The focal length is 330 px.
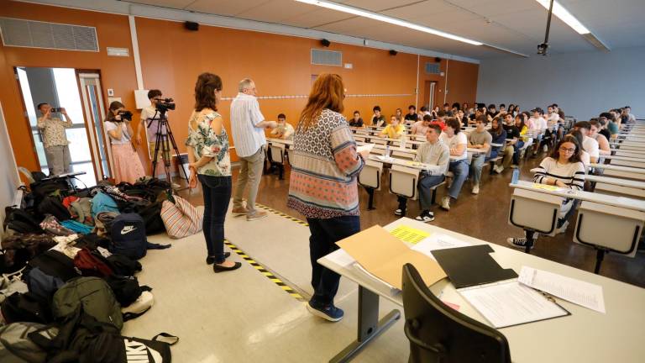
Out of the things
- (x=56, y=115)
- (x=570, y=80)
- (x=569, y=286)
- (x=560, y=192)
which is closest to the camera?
(x=569, y=286)

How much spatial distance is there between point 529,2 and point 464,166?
3507mm

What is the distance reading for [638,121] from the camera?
38.3 ft

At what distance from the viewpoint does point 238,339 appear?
2137 millimetres

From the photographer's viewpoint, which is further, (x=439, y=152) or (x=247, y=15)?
(x=247, y=15)

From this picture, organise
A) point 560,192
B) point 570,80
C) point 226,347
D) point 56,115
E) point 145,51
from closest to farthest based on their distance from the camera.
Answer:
point 226,347, point 560,192, point 145,51, point 56,115, point 570,80

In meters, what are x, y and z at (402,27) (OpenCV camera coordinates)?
(1.98, -3.80, 8.20)

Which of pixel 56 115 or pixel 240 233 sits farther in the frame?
pixel 56 115

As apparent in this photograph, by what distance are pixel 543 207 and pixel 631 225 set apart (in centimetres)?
58

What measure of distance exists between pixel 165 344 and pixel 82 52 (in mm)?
5384

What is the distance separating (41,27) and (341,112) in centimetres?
563

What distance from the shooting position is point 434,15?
6.87 meters

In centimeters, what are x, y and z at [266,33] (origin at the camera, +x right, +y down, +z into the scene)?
(-130, -344, 770)

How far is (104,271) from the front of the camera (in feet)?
8.61

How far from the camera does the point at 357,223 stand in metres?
1.96

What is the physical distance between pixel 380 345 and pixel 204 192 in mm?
1719

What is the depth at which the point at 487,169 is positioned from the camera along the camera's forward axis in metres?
7.25

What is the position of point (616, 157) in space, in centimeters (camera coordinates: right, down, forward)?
(397, -32, 450)

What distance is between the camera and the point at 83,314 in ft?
6.33

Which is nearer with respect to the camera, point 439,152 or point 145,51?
point 439,152

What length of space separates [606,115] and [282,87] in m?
7.38

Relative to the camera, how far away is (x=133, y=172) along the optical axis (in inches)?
199

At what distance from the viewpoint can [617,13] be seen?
6781 mm
